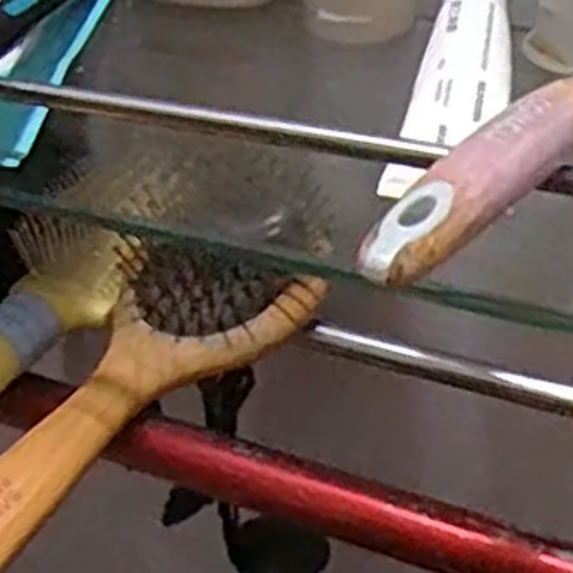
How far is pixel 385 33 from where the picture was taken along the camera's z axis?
30.2cm

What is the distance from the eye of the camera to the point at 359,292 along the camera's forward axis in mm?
377

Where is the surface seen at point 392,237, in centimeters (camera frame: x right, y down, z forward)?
(1.5, -0.7, 15.3)

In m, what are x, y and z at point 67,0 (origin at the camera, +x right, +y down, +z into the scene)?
(-0.065, -0.085, 0.298)

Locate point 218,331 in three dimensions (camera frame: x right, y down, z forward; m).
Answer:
(-0.021, 0.014, 0.316)

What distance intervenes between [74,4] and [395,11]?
3.76 inches

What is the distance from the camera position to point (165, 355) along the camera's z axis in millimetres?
309

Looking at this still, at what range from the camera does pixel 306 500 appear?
0.286m

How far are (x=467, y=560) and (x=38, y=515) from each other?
0.113m

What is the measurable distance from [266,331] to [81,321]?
0.206 feet

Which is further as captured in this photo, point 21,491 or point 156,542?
point 156,542

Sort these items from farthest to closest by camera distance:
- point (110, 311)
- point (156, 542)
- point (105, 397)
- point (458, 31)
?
point (156, 542)
point (110, 311)
point (105, 397)
point (458, 31)

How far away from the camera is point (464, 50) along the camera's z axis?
0.259 m

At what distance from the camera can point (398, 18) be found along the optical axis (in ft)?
0.991

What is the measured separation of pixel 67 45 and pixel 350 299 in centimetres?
13.9

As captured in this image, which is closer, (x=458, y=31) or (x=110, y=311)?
(x=458, y=31)

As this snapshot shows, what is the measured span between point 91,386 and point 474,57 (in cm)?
14.2

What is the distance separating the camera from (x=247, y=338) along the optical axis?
0.318 meters

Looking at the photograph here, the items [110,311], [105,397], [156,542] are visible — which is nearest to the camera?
[105,397]

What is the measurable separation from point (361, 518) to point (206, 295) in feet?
0.268

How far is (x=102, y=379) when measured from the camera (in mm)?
300

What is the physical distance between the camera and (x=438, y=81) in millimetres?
253
